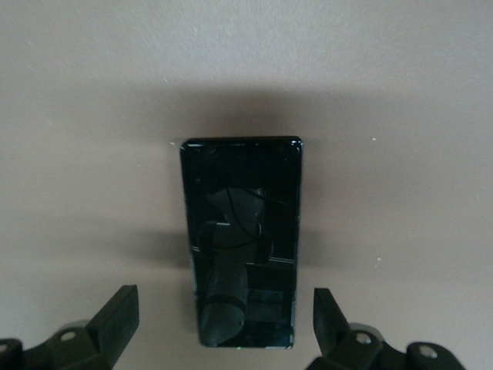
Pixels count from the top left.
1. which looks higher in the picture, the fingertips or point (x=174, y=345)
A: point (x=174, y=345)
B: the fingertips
B
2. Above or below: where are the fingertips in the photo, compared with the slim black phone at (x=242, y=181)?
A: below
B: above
A
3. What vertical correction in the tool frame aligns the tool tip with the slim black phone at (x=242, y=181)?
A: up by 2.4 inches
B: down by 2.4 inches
A
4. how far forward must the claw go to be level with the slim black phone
0.7 inches.
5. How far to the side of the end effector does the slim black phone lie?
Right by 0.3 inches.
